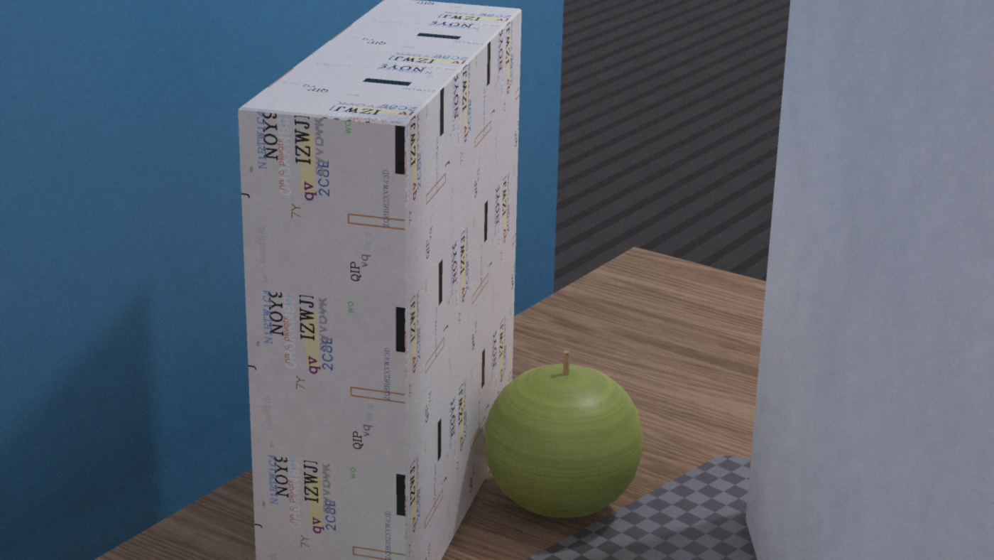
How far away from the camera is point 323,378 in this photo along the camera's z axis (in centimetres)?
62.4

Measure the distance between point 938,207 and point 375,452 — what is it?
254 millimetres

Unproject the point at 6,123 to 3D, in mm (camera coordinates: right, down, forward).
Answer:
(-194, -62, 690)

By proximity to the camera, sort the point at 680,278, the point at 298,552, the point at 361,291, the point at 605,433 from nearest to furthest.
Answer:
the point at 361,291
the point at 298,552
the point at 605,433
the point at 680,278

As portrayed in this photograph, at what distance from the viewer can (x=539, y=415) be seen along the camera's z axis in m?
0.703

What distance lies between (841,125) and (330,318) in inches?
7.41

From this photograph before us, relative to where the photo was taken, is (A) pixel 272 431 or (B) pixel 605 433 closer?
(A) pixel 272 431

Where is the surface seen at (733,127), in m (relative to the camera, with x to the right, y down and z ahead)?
(0.462, -0.297, 3.413)

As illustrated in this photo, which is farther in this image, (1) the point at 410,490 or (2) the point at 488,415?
(2) the point at 488,415

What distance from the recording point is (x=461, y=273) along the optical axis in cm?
67.7

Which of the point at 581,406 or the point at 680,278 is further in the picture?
the point at 680,278

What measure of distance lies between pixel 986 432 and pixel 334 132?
26.1cm

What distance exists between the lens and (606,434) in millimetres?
703

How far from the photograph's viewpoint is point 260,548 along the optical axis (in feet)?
2.164

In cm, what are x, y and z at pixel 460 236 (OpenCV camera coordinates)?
(-1.4, -1.7, 67.0)

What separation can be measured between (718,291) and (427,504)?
1.120ft

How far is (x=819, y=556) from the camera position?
58.8cm

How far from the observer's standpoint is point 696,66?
12.494 feet

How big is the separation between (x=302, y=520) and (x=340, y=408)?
0.052m

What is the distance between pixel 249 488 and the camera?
0.755 meters

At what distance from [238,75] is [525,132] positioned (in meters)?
0.255

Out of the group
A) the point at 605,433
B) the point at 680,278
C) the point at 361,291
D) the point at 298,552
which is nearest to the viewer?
the point at 361,291

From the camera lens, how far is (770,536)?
67.7cm
